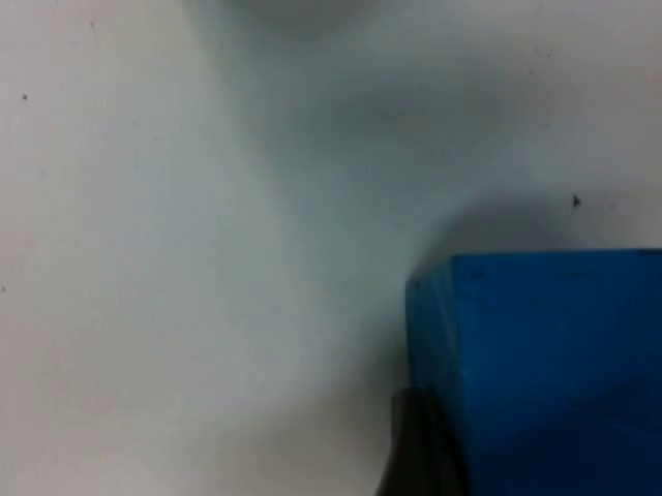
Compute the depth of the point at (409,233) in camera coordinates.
about 14.4 cm
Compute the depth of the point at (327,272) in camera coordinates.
about 14.2 cm
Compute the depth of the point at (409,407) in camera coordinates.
about 10.7 cm
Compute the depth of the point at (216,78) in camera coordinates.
about 14.7 cm
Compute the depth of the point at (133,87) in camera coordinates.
about 14.5 cm
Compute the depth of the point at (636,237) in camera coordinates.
about 14.6 cm
